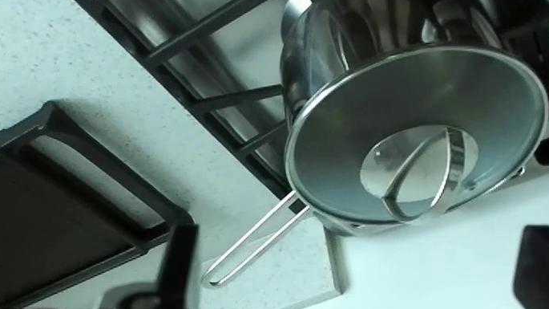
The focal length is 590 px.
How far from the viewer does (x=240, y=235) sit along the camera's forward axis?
70.7 centimetres

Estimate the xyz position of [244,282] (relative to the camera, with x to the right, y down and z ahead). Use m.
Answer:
(-0.036, 0.152, 0.694)

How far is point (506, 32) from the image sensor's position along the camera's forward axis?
48.2 centimetres

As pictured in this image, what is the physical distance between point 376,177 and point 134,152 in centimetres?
28.2

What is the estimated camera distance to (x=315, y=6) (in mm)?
416

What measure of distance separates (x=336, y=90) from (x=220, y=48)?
0.638 feet

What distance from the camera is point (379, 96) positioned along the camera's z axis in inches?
14.27

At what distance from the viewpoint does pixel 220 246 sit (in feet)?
2.333

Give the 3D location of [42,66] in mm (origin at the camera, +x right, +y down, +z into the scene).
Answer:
(-199, -76, 499)

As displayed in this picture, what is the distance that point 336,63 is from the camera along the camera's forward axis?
36.4 cm

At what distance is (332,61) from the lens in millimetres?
368

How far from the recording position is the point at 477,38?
0.355m

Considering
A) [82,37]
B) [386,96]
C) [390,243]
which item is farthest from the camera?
[390,243]

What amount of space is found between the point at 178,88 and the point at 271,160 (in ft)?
0.445

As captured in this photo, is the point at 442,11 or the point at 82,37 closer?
the point at 442,11

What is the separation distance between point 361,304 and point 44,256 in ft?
1.197

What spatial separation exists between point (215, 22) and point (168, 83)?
0.073m

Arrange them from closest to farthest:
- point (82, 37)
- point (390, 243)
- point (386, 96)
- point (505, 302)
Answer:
point (386, 96), point (82, 37), point (505, 302), point (390, 243)

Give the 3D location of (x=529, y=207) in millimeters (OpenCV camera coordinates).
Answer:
(252, 53, 596)

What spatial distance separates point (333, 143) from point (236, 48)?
0.175 metres

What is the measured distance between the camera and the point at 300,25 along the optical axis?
423 mm

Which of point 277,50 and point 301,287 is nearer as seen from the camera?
point 277,50

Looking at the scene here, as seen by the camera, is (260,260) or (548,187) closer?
(548,187)
